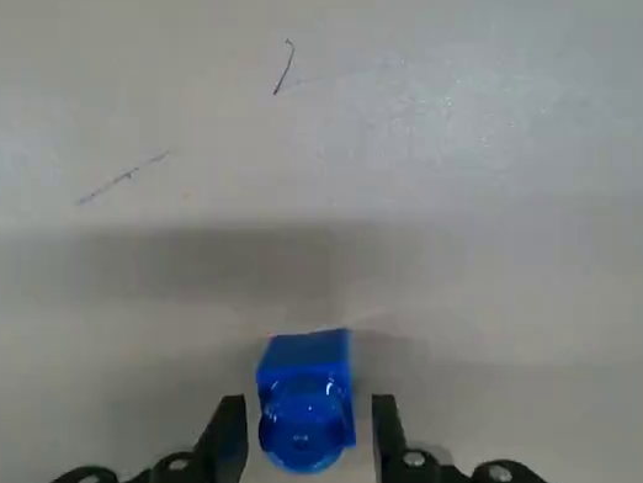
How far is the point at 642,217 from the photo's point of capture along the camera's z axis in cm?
17.8

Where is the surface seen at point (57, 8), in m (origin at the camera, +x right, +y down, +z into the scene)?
(-0.099, -0.088, 0.183)

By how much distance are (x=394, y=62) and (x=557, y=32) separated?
0.199 feet

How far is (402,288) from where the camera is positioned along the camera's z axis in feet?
0.62

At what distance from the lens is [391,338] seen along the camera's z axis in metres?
0.19

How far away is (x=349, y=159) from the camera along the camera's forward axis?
0.18m

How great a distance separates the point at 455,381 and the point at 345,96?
0.12 m

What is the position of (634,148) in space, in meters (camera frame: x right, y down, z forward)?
(0.119, -0.035, 0.176)

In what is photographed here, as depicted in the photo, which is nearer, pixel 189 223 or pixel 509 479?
pixel 509 479

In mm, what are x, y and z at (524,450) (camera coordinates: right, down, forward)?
(83, 86, 191)

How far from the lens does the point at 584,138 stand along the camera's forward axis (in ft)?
0.58

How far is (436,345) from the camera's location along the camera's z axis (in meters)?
0.19

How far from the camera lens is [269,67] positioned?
0.18 m

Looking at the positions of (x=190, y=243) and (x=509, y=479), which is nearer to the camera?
(x=509, y=479)

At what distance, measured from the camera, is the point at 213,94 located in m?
0.18

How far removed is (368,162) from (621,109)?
0.10m

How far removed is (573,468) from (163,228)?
0.19 m

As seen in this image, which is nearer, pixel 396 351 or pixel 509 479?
pixel 509 479

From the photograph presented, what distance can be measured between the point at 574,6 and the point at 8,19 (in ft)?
0.69

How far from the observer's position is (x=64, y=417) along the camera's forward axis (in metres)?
0.20

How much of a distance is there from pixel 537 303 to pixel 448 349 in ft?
0.13
